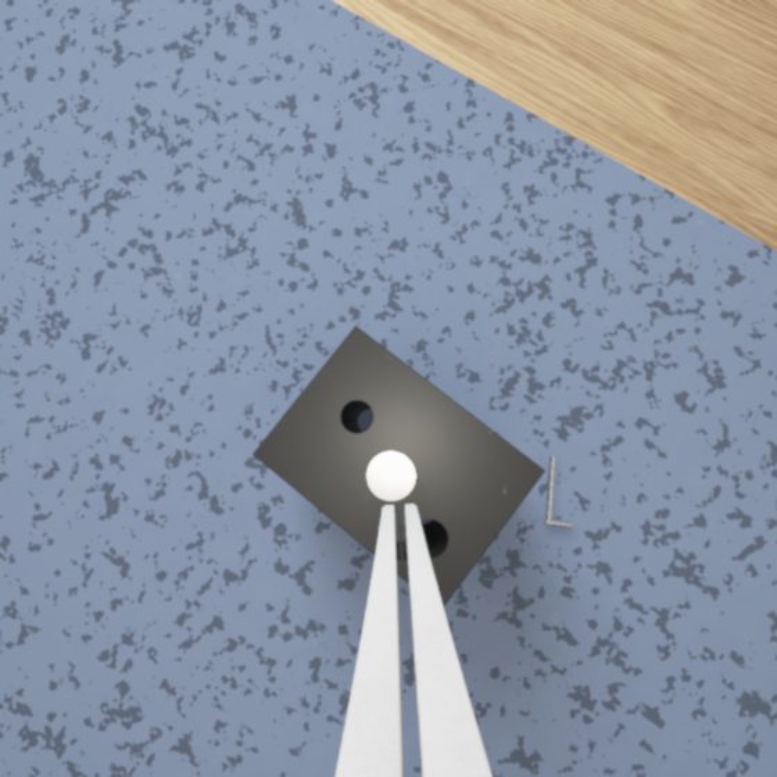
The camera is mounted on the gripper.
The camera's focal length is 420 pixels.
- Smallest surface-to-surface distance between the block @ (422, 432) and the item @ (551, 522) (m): 0.022 meters
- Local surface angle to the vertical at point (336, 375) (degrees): 90°
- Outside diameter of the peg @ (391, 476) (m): 0.018 meters
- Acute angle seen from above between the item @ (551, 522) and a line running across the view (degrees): 84°
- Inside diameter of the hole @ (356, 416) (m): 0.014 meters
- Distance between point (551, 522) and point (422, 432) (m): 0.103 meters
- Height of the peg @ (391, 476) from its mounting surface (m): 0.010 meters
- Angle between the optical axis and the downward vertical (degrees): 7°
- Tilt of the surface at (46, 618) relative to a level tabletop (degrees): 0°
